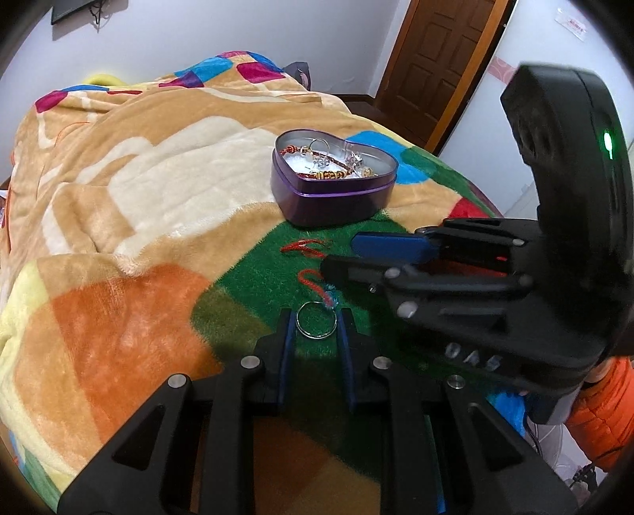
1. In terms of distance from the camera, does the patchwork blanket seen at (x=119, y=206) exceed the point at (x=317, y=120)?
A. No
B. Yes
A.
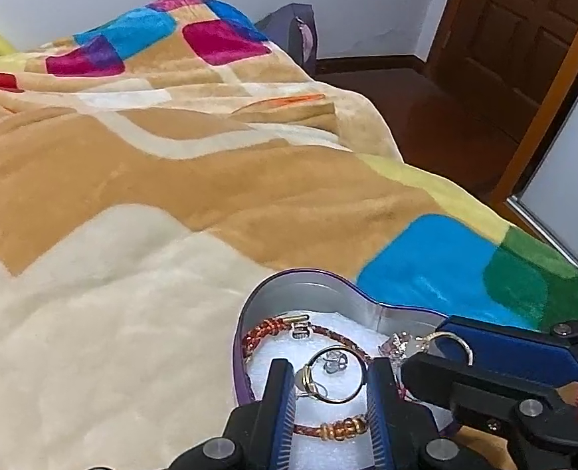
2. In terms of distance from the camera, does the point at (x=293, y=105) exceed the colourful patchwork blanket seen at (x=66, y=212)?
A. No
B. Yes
B.
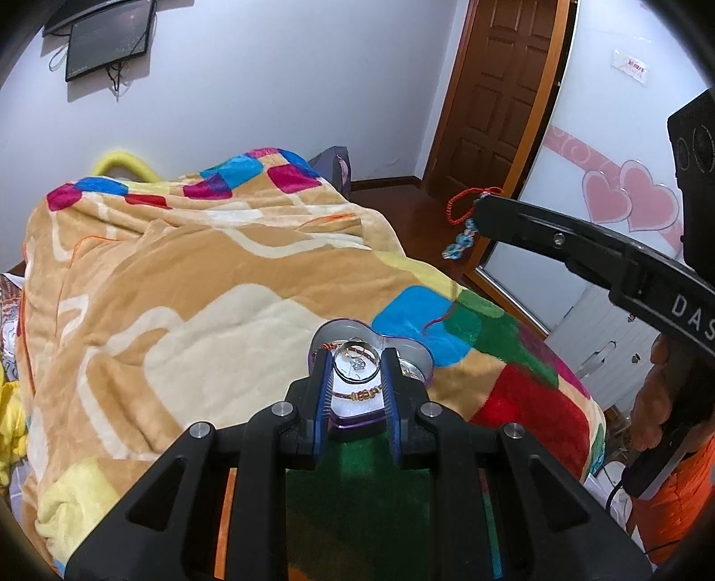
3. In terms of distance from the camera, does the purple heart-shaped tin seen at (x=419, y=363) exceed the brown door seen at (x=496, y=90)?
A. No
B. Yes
A.
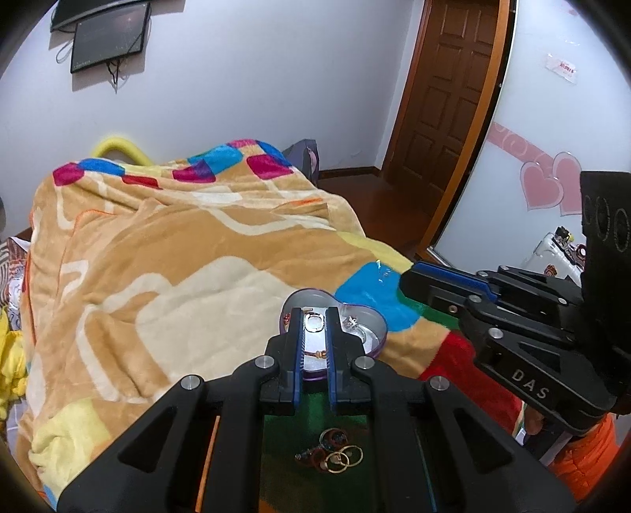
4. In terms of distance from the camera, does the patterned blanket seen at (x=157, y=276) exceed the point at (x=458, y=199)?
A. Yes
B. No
B.
